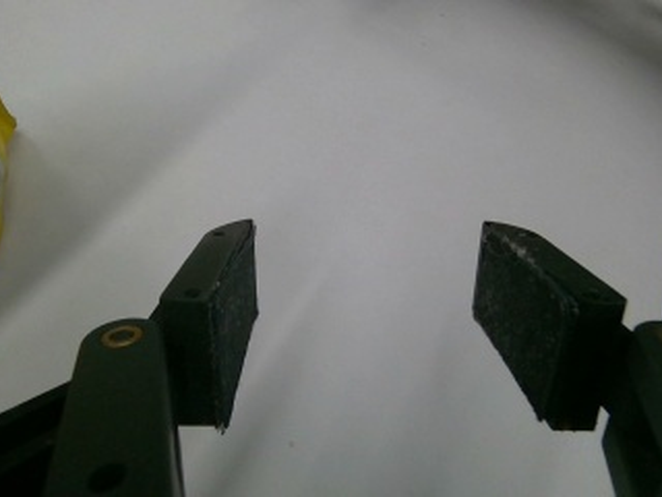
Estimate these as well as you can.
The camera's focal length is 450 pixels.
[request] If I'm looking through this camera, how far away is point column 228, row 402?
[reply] about 80 millimetres
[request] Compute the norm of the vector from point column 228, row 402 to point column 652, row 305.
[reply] about 229 millimetres
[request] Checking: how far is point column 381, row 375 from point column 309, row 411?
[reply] about 31 millimetres
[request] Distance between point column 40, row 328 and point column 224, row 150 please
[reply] about 99 millimetres
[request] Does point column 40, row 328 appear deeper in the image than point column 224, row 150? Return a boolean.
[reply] false
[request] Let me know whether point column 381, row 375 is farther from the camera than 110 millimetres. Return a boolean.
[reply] true
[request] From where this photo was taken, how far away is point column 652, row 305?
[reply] about 224 millimetres
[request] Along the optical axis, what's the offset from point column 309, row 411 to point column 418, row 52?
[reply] about 95 millimetres
